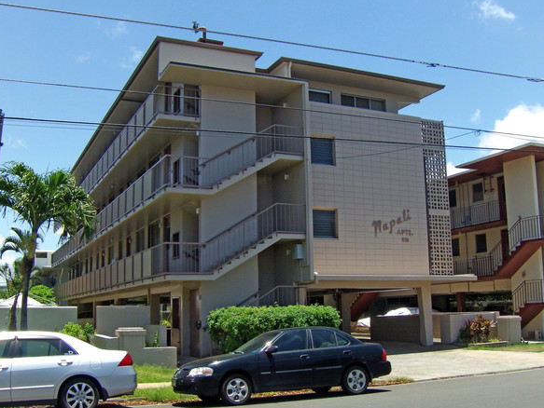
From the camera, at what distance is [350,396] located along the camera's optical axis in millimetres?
13212

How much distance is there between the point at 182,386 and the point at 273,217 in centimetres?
1169

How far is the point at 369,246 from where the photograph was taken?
2415 centimetres

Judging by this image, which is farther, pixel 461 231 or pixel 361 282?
pixel 461 231

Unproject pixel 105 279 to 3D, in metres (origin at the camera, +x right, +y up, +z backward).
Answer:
(-7.82, -3.58, -30.02)

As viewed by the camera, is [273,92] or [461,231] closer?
[273,92]

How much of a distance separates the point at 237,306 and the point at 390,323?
957cm

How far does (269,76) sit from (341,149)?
13.0 ft

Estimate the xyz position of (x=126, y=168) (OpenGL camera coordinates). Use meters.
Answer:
(-6.76, 1.67, -29.63)

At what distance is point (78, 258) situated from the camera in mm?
43464

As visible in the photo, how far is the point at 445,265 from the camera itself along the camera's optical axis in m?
25.9

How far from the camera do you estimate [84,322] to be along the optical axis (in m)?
30.7

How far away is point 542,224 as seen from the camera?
2964 centimetres

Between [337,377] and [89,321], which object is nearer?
[337,377]

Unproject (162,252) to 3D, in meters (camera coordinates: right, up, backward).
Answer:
(-3.76, -1.69, -21.98)

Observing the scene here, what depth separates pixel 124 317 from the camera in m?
20.4

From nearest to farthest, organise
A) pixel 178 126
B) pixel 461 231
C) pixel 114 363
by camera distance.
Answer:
pixel 114 363
pixel 178 126
pixel 461 231

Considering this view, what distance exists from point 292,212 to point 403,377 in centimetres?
844

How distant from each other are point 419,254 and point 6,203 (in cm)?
1533

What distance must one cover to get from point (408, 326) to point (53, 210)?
52.3 ft

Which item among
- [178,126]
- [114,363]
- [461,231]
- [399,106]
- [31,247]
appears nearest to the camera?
[114,363]

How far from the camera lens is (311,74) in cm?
2478

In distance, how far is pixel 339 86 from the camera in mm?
25724
